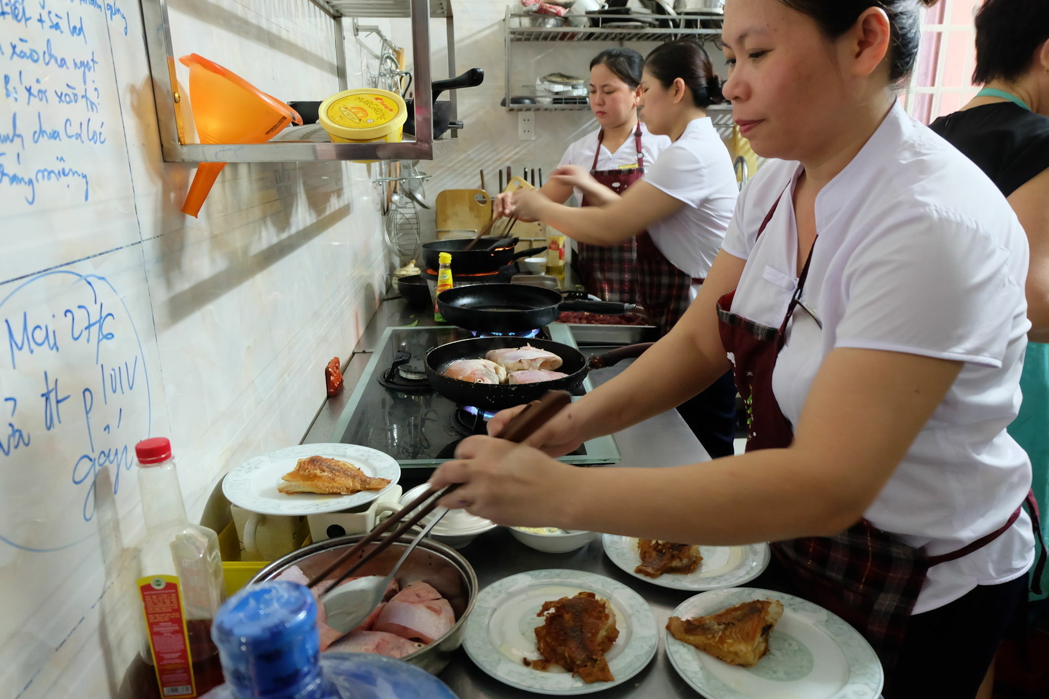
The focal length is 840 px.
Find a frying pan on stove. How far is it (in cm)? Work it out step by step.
Location: (520, 389)
Opposite edges: (428, 377), (650, 345)
Span in the image = √((650 - 428)² + (377 - 345)²) = 224 px
Actual span ≈ 39.5 cm
Depth = focal length · actual span / span in the image = 840 · 39.5 / 224 = 148.1 cm
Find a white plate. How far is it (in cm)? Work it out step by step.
Location: (788, 657)
Opposite edges: (666, 640), (880, 665)
Span in the image = √((880 - 666)² + (665 - 640)²) = 215 px
Actual span ≈ 25.0 cm
Depth = focal length · actual span / span in the image = 840 · 25.0 / 215 = 97.7 cm
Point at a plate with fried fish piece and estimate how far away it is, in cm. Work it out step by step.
Location: (523, 615)
Opposite edges: (467, 630), (657, 632)
Span in the image = √((657 - 467)² + (632 - 630)²) = 190 px
Actual span ≈ 23.2 cm
Depth = focal length · actual span / span in the image = 840 · 23.2 / 190 = 102.6 cm
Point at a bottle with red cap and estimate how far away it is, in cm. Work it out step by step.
Location: (177, 579)
Opposite edges: (158, 437), (192, 695)
Span in the image = √((192 - 158)² + (695 - 437)²) = 260 px
Actual span ≈ 28.2 cm
Depth = focal length · actual span / span in the image = 840 · 28.2 / 260 = 91.1 cm
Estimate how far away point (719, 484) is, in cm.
86.5
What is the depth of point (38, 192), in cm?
79.5
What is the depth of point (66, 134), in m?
0.842
